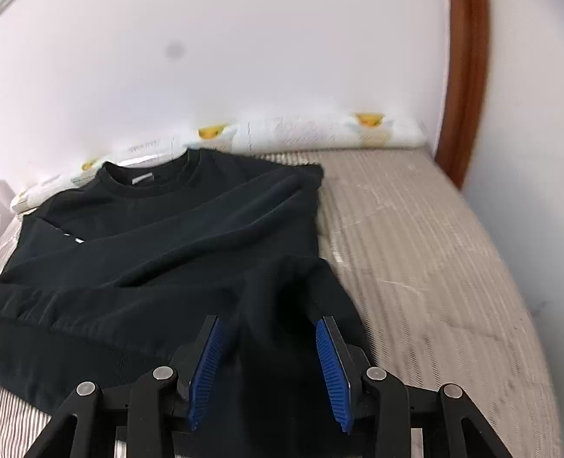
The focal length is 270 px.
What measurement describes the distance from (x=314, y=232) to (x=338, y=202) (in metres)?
0.06

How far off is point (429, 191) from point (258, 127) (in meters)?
0.26

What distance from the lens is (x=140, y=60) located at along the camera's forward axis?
30.9 centimetres

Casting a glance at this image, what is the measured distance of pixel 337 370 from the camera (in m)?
0.08

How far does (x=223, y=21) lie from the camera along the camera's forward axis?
0.29 meters

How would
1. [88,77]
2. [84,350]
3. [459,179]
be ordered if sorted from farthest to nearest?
[459,179] → [88,77] → [84,350]

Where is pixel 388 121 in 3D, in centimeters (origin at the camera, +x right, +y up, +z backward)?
(17.4, 17.6, -39.2)

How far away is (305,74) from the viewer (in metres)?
0.35

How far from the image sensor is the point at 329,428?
4.99 inches

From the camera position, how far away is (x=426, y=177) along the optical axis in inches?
13.56

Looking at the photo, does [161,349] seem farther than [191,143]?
No

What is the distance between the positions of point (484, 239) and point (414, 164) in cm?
16.4

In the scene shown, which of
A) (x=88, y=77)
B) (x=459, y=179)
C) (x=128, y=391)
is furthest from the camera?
(x=459, y=179)

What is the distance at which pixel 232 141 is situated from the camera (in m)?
0.39

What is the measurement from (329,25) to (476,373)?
437 mm

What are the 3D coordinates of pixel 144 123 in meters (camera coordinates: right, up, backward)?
(-0.222, 0.178, -0.381)

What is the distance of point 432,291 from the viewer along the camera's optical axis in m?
0.22

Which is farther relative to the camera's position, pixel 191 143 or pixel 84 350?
pixel 191 143

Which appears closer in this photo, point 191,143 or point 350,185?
point 350,185

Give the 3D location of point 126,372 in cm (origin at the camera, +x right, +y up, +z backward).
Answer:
(-10.6, -9.7, -14.3)

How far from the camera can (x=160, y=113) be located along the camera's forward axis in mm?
375

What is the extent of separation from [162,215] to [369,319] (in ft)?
0.89

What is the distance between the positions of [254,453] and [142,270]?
0.18m
